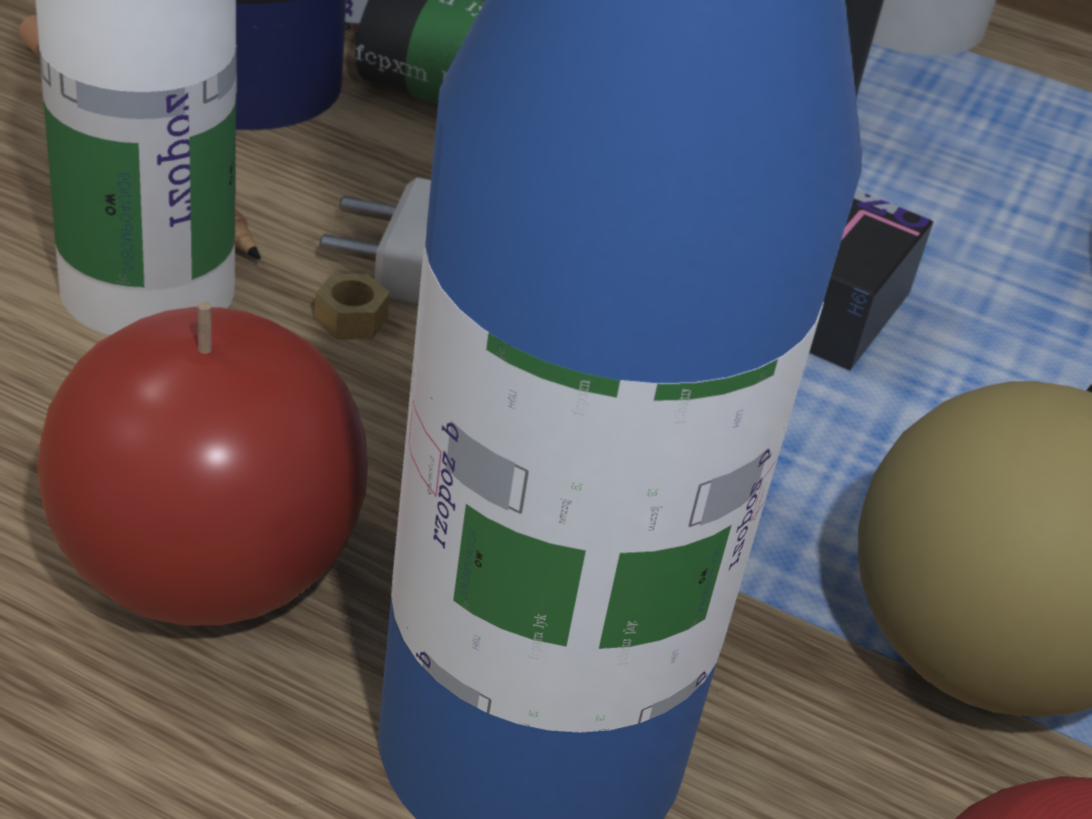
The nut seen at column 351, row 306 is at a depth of 40.0 cm.
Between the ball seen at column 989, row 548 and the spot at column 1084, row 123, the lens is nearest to the ball seen at column 989, row 548.
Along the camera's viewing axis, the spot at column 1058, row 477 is 29.7 cm out.
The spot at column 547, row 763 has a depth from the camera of 27.4 cm.
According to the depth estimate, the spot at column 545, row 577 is 24.6 cm from the camera.
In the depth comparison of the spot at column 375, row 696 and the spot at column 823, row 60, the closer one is the spot at column 823, row 60.
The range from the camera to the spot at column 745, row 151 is 20.3 cm.
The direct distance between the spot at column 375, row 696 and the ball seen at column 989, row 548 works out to 12.1 cm.
